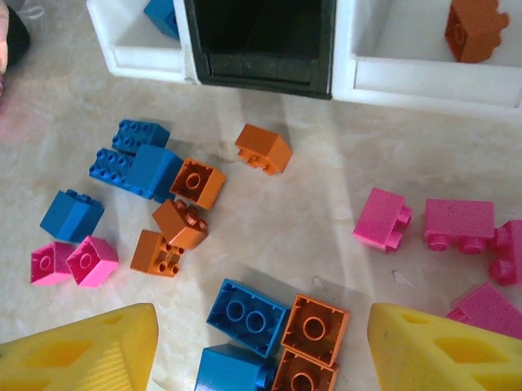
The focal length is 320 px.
Q1. Which would a lidar pulse from the camera bounce back from sooner: the pink lego near (387,213) or the magenta brick near (50,269)?
A1. The pink lego.

Q2. If a strip of tape covers one side edge of the picture far enough to hide the magenta brick near (50,269) but not the pink lego near (387,213), which edge is it on: right or left?
A2. Left.

Q3. If a background remover erased everything farther away than the nearer of the pink lego near (387,213) and the magenta brick near (50,269), would the pink lego near (387,213) survive?
A3. Yes.

Q4. If a robot sorting these two by position mixed up its rule and ordered them left-to-right instead of right-to-left, which comes first, the magenta brick near (50,269) or the pink lego near (387,213)?
A4. The magenta brick.

